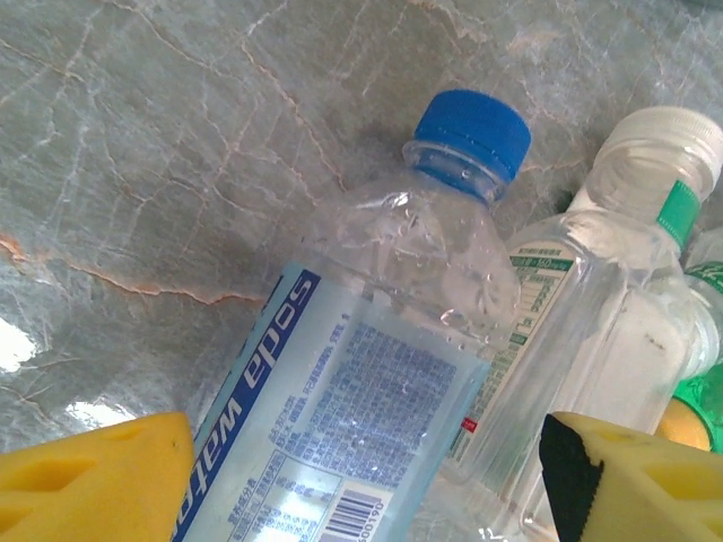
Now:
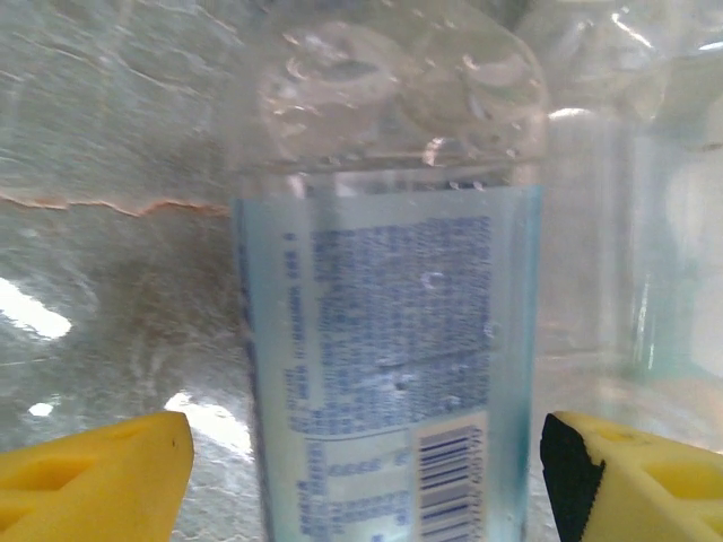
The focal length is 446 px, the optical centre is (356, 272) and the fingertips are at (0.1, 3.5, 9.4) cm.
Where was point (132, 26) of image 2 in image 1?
[229, 168]
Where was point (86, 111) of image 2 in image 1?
[186, 225]
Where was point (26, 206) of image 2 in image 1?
[129, 290]
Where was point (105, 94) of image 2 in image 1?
[201, 213]
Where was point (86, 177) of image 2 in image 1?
[176, 273]
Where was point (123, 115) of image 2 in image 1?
[211, 230]
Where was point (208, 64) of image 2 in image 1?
[278, 198]
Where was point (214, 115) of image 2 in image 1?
[277, 234]
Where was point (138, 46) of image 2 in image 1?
[230, 182]
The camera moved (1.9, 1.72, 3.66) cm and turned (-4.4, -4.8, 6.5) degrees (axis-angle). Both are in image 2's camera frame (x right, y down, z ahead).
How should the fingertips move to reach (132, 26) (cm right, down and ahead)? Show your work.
In image 1: (229, 168)
Lens distortion: small
With the camera's turn undone = (229, 168) rotated by (4.4, 4.8, -6.5) degrees = (254, 147)
Shift in x = 254 - 132 = 122 px
Pixels from centre = 254 - 356 = -102 px
Depth = (focal length * move right - pixels from centre * move ahead) / shift = (446 * 1.9 - (-102) * 3.66) / 122 = (847.4 - (-373.32)) / 122 = 1220.72 / 122 = 10.0 cm
Right of the camera = (x - centre x) * depth / focal length = (132 - 356) * 10.0 / 446 = -5.0 cm
Down from the camera = (y - centre y) * depth / focal length = (26 - 272) * 10.0 / 446 = -5.5 cm
Offset = (right, down, depth) - fingertips = (-5.0, -5.5, 10.0) - (0.1, 3.5, 9.4) = (-5.1, -9.0, 0.6) cm
Between the fingers? no
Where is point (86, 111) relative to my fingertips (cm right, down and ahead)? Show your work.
In image 1: (186, 225)
Lens distortion: small
With the camera's turn undone = (186, 225) rotated by (4.4, 4.8, -6.5) degrees = (220, 209)
Shift in x = 220 - 86 = 134 px
Pixels from centre = 220 - 356 = -136 px
Depth = (focal length * move right - pixels from centre * move ahead) / shift = (446 * 1.9 - (-136) * 3.66) / 134 = (847.4 - (-497.76)) / 134 = 1345.16 / 134 = 10.0 cm
Right of the camera = (x - centre x) * depth / focal length = (86 - 356) * 10.0 / 446 = -6.1 cm
Down from the camera = (y - centre y) * depth / focal length = (111 - 272) * 10.0 / 446 = -3.6 cm
Offset = (right, down, depth) - fingertips = (-6.1, -3.6, 10.0) - (0.1, 3.5, 9.4) = (-6.2, -7.1, 0.6) cm
Between the fingers? no
